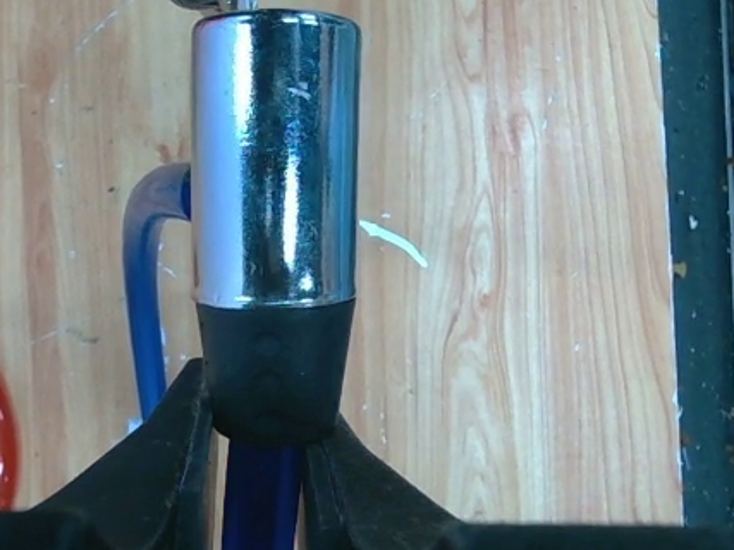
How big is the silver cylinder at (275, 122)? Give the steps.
Physical size ≈ 3.8 cm
Edges: (273, 305), (277, 11)
Size in pixels = √((277 - 273)² + (305 - 11)²) = 294 px
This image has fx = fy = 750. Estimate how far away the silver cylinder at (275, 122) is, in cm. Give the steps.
Depth = focal length · physical size / size in pixels = 750 · 3.8 / 294 = 9.7 cm
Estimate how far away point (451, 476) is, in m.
0.308
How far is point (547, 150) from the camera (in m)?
0.303
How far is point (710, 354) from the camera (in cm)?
30.7
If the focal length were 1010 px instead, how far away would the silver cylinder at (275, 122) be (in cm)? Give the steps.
Depth = focal length · physical size / size in pixels = 1010 · 3.8 / 294 = 13.1 cm
